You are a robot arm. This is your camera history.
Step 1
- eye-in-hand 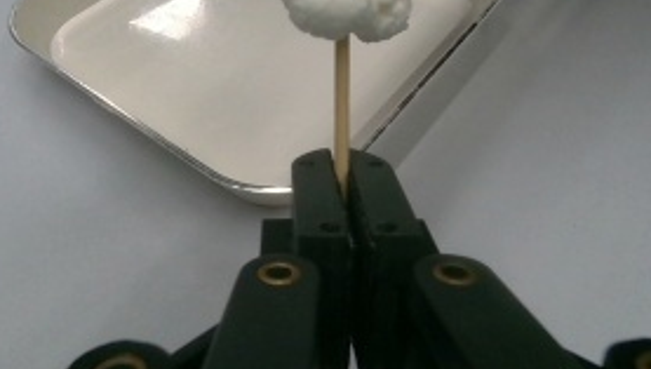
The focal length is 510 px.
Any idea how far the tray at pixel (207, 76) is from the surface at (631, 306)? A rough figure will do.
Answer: 15 cm
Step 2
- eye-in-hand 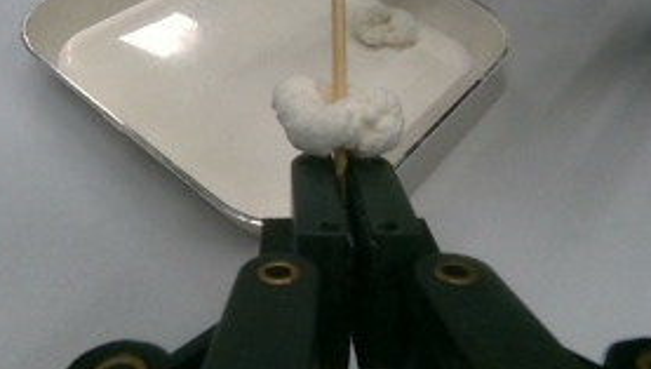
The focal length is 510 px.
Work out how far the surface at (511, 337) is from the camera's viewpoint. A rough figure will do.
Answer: 6 cm
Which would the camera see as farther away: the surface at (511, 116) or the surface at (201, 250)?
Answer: The surface at (511, 116)
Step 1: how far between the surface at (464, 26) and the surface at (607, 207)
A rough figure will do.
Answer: 9 cm
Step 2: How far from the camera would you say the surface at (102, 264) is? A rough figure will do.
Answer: 14 cm
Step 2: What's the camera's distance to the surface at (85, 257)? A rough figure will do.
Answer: 14 cm
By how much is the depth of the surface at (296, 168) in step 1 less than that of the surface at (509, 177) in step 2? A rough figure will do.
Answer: 9 cm
